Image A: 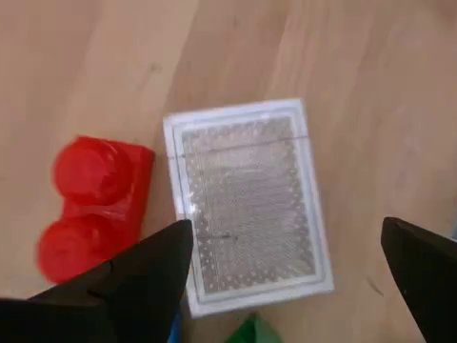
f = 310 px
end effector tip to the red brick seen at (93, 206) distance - 74 mm
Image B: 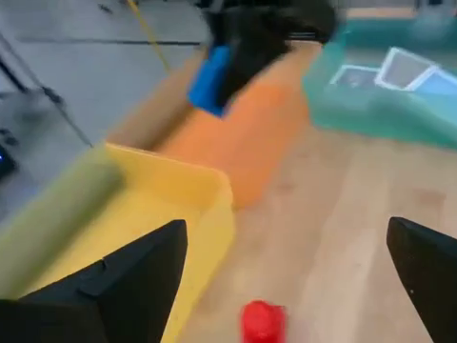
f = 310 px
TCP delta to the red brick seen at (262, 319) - left 7 mm / down 96 mm / forward 54 mm
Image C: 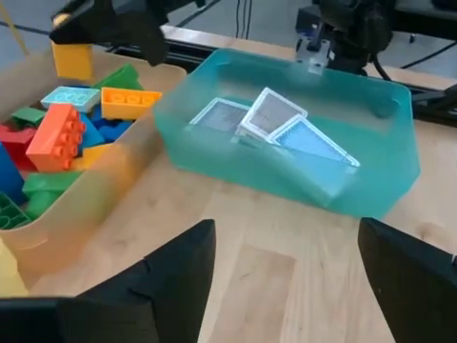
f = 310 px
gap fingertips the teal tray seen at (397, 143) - 268 mm
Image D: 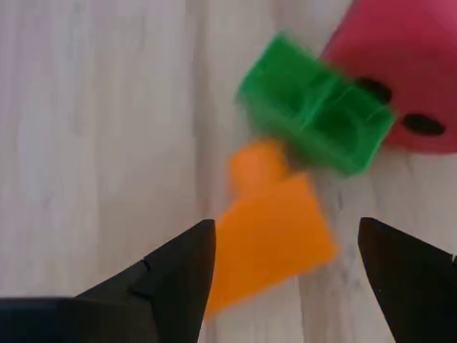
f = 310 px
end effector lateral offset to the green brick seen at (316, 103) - right 13 mm
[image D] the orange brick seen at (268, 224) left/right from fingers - left 6 mm
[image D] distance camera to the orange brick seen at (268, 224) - 116 mm
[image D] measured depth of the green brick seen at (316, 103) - 122 mm
